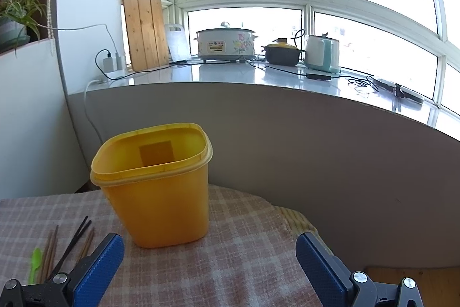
From the camera's point of view, is the yellow tub at (151, 173) or the rice cooker at (224, 42) farther away?
The rice cooker.
How long would a straight line from the rice cooker at (224, 42) to the yellow tub at (151, 173) be in m?
0.720 m.
How much does the yellow tub at (151, 173) measure along its longest side in m?
0.170 m.
